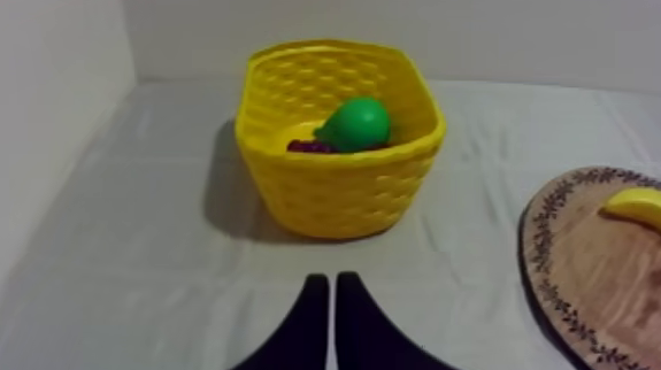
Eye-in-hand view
**Give the pixel coordinates of a green pear. If it isn't there, say absent.**
x=358, y=123

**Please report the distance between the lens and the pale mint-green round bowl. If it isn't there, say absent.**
absent

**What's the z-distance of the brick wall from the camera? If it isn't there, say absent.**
absent

